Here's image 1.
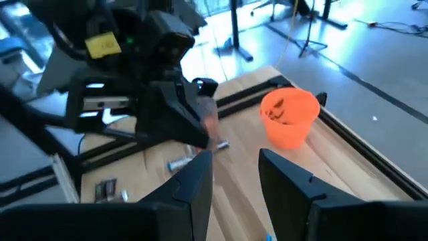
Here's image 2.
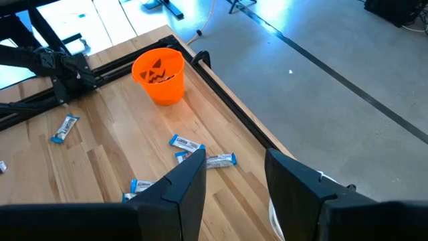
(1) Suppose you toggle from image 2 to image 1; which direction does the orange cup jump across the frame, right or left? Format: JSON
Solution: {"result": "right"}
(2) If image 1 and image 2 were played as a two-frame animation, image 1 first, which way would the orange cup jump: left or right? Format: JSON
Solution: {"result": "left"}
